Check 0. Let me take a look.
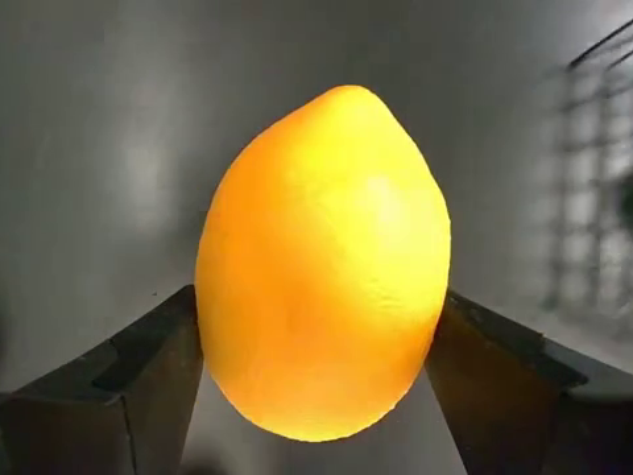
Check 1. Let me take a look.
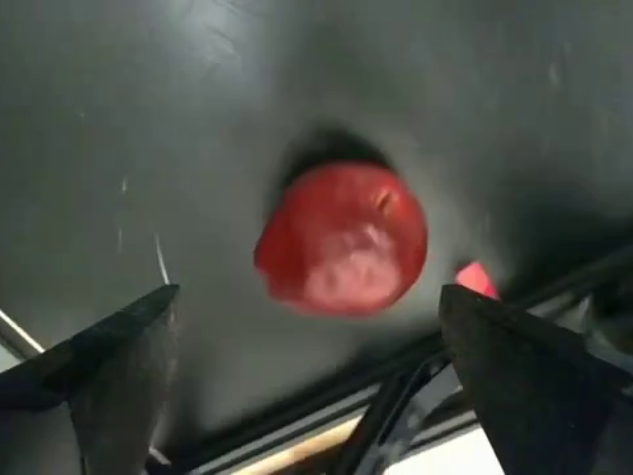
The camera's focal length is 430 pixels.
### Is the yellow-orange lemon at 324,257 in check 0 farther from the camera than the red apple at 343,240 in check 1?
Nope

